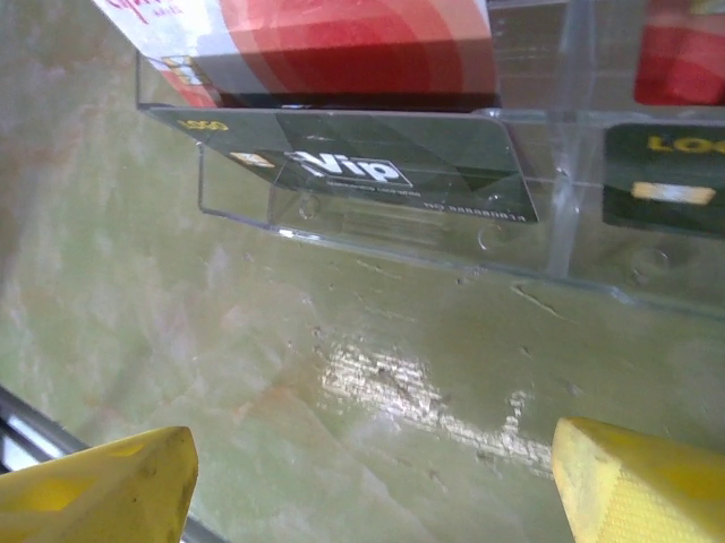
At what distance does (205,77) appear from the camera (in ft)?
0.346

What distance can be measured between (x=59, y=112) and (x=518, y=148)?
25.1 cm

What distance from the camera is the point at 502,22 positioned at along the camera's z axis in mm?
115

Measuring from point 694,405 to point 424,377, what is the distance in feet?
0.216

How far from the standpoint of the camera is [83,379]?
0.758 ft

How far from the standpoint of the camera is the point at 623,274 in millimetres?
104

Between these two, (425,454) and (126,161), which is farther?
(126,161)

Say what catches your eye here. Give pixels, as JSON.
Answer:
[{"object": "clear rack", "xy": [374, 232]}]

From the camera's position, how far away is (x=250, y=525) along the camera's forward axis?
0.173m

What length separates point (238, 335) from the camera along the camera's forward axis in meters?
0.170

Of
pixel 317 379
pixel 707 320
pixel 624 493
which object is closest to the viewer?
pixel 624 493

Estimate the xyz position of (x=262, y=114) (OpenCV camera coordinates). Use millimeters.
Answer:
(-21, -32, 89)

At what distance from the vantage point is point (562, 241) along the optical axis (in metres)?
0.111

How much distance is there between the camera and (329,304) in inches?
5.83

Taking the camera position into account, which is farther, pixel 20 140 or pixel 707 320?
pixel 20 140

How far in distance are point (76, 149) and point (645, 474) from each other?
264mm

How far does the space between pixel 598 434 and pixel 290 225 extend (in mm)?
111

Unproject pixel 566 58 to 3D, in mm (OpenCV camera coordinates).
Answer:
(50, -53, 108)
